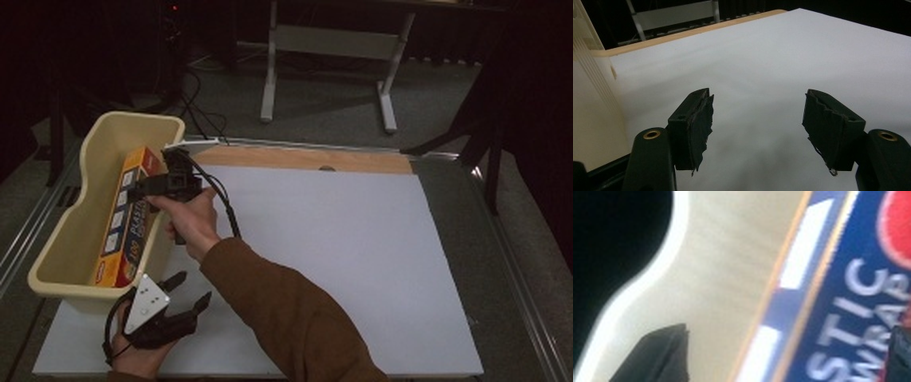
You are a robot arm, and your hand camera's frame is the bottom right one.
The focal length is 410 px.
From the viewpoint of this photo, the tub at (725, 205) is 18.6 cm away.
From the viewpoint of this photo, point (840, 252) is 10.9 cm away.
From the viewpoint of this photo, point (683, 307) is 18.2 cm away.
From the viewpoint of this photo, point (817, 284) is 10.7 cm away.
From the viewpoint of this photo, point (800, 346) is 10.6 cm away.
From the viewpoint of this photo, point (647, 354) is 8.8 cm away.
A string stretched from point (608, 286) to the tub at (725, 205) would measure 7.4 cm.
Point (830, 380) sits 11.0 cm from the camera.
